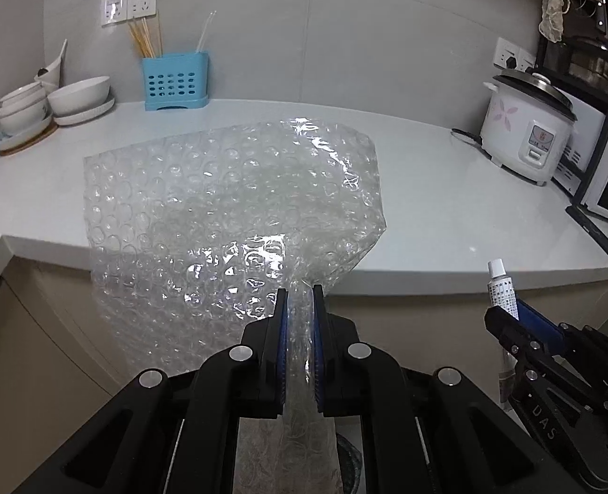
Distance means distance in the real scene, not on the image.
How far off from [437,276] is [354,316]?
117 mm

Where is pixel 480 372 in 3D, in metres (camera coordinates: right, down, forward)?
(0.431, 0.314, 0.568)

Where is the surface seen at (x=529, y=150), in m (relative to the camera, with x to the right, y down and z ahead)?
(0.496, -0.200, 0.467)

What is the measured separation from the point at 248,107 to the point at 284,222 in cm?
54.8

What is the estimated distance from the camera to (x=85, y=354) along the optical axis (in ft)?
1.48

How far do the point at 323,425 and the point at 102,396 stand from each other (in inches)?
26.60

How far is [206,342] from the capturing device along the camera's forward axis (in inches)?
5.36

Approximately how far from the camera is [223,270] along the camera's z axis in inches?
5.82

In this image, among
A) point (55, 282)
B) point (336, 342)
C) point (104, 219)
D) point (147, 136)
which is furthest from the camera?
point (147, 136)

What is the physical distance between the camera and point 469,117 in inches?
26.52

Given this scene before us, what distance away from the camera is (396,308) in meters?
0.34

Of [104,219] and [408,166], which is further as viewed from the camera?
[408,166]

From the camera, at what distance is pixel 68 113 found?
18.15 inches

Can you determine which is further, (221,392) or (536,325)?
(536,325)

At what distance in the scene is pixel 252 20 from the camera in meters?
0.51

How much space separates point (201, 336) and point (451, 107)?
817mm

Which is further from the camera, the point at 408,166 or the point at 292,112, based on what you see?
the point at 292,112

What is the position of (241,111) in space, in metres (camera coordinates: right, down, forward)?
(-0.137, -0.295, 0.575)

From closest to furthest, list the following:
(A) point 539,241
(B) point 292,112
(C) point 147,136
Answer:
(A) point 539,241
(C) point 147,136
(B) point 292,112

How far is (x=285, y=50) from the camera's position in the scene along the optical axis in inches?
22.27

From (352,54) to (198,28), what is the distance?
0.38 metres

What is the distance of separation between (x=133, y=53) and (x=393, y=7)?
66.2 cm

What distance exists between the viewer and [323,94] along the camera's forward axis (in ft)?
2.12
